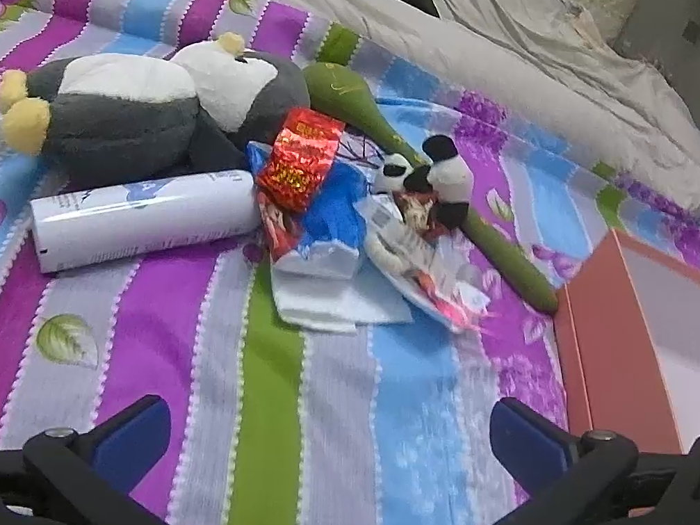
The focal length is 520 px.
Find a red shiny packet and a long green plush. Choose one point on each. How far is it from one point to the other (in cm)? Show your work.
Red shiny packet: at (304, 151), depth ≈ 47.9 cm
Long green plush: at (338, 91), depth ≈ 64.9 cm
Offset in the image plane ≈ 13.1 cm
Depth offset = 64.9 - 47.9 = 17.0 cm
Straight-line distance = sqrt(offset in the image plane^2 + depth offset^2) = sqrt(13.1^2 + 17.0^2) = 21.5 cm
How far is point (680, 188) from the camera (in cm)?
85.0
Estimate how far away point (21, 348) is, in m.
0.323
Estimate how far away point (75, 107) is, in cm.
37.6
